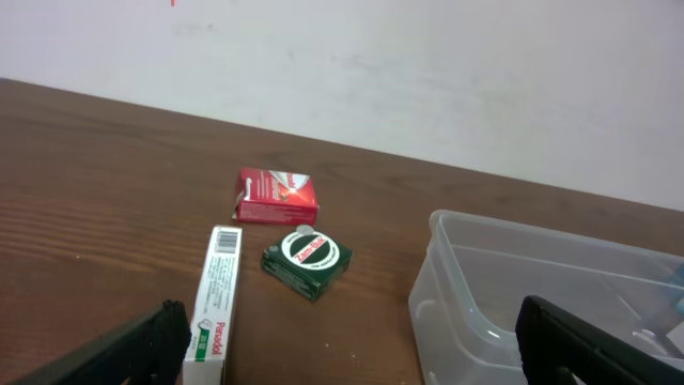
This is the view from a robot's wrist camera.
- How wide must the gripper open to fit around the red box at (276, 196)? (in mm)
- It measures about 88mm.
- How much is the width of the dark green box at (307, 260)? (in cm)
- I'd put it at 6.4cm.
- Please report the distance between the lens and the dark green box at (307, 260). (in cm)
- 32.0cm from the camera.
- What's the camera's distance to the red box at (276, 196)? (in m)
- I'd estimate 0.385m.
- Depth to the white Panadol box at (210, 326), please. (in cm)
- 21.3cm.
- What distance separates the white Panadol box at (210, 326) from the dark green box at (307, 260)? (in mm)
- About 119mm, straight-line.
